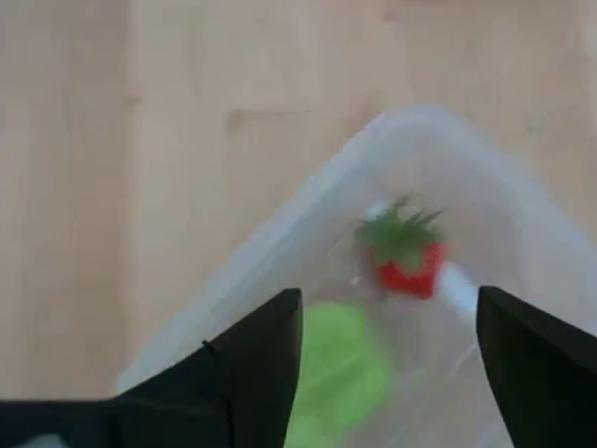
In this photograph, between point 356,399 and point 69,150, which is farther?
point 69,150

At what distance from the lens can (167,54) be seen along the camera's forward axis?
0.23 m

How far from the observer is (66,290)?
0.712ft

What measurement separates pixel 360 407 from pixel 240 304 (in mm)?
74

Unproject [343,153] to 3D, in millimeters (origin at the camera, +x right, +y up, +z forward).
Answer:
(23, 35, 224)

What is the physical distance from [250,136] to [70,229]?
0.09 metres

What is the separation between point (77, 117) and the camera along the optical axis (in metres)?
0.23

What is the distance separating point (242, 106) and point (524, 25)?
0.16 metres

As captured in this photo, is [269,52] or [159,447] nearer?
[159,447]

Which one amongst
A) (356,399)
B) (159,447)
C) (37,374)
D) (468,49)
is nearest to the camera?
(159,447)

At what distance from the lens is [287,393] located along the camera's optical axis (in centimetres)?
8.8

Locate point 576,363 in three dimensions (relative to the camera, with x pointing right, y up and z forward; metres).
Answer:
(0.041, -0.020, 0.063)

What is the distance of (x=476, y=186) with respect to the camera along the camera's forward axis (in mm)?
219

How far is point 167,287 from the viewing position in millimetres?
216

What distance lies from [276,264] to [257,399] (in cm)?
14.5

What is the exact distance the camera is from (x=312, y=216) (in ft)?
0.72

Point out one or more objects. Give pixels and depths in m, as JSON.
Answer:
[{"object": "tupperware", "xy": [457, 214], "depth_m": 0.217}]

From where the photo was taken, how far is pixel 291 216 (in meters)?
0.22
